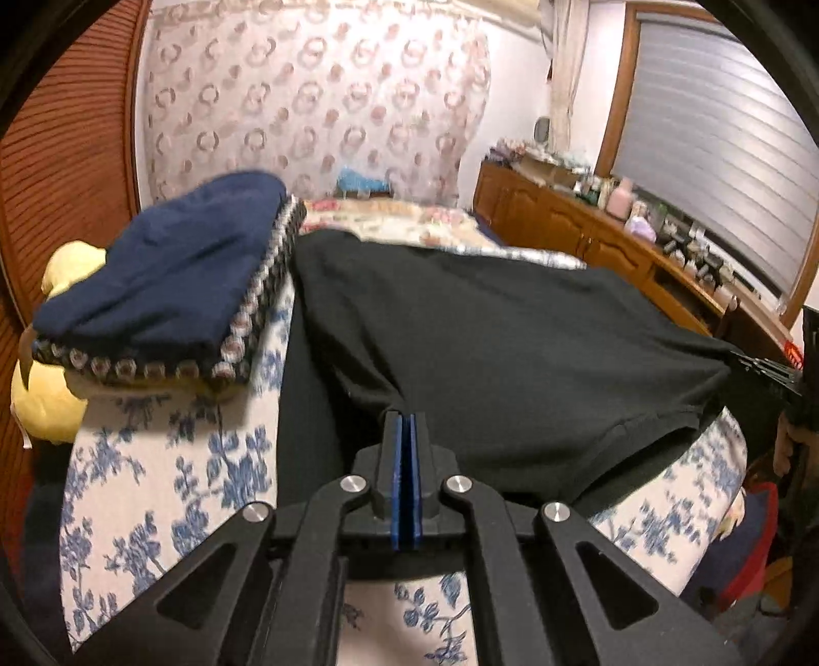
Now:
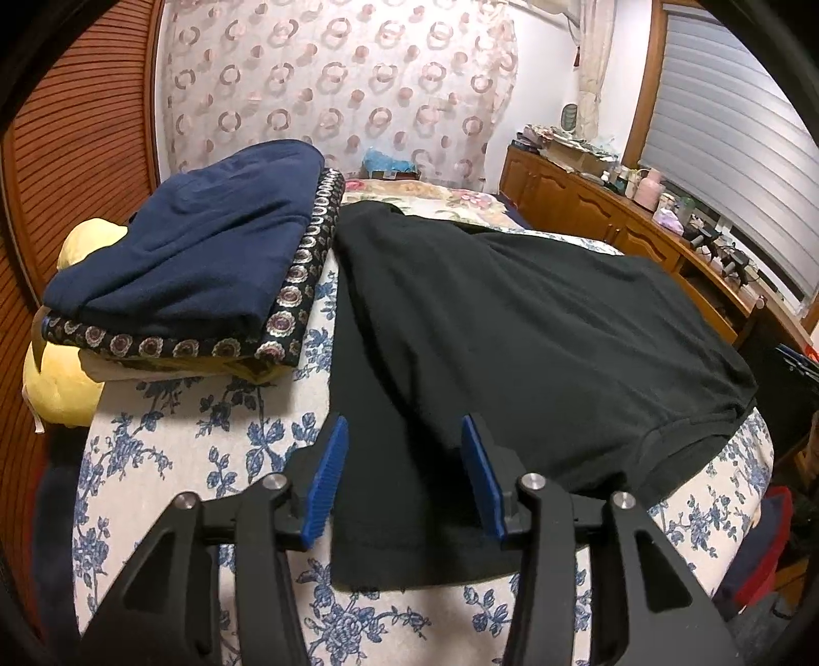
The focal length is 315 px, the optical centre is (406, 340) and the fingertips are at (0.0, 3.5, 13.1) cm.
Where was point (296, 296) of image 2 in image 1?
[247, 324]
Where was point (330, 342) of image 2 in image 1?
[282, 363]
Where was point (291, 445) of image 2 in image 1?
[244, 454]
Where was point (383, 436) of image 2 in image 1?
[324, 446]
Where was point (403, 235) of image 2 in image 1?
[350, 264]
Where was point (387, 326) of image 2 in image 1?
[335, 346]
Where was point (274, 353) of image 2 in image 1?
[227, 375]
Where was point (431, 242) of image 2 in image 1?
[378, 269]
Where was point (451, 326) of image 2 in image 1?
[393, 347]
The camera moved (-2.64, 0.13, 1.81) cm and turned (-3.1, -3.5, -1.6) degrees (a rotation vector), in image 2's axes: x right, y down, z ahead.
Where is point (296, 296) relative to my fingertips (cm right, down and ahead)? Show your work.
In image 1: (247, 324)
Lens distortion: too large to triangulate
Depth by eye ≈ 16.5 cm
Right of the camera ≈ -6.1 cm
Down from the camera ≈ -2.4 cm
Offset = (right, down, depth) - fingertips = (-6.1, -2.4, 16.5) - (0.0, 3.5, 13.1) = (-6.1, -5.9, 3.4) cm
Would closing now pinch that exact spot? no
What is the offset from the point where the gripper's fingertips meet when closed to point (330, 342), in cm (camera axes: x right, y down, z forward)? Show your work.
In image 1: (282, 363)
Lens distortion: too large to triangulate
Depth by eye ≈ 20.6 cm
Right of the camera = (x - centre x) × depth / focal length = (330 - 406) × 20.6 / 315 = -5.0 cm
Down from the camera = (y - centre y) × depth / focal length = (342 - 340) × 20.6 / 315 = 0.1 cm
Offset = (right, down, depth) - fingertips = (-5.0, 0.1, 20.6) - (0.0, 3.5, 13.1) = (-5.0, -3.4, 7.5) cm
Would closing now pinch that exact spot? no
